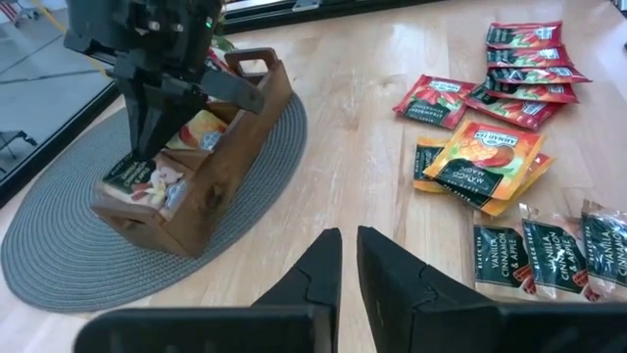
- What's the along-axis gap between the gripper tips and the tray at <201, 176> (centimeters)?
- 16.1cm
- Lateral shift needed to align the end effector with the tray at <201, 176> (centimeters)?
- left by 11.0cm
